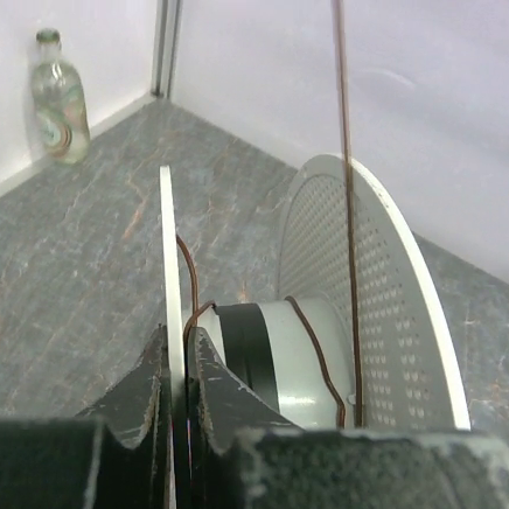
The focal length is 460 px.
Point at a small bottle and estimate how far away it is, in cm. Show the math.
Pixel: (55, 78)
Opposite edges: (46, 30), (70, 162)
Apparent span = √((70 - 46)² + (162 - 30)²) = 134 px
Real span ≈ 16.6 cm
Depth = focal length × real span / apparent span = 460 × 16.6 / 134 = 57.0 cm
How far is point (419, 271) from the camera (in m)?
0.125
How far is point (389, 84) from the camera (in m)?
0.606
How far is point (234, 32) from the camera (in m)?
0.687
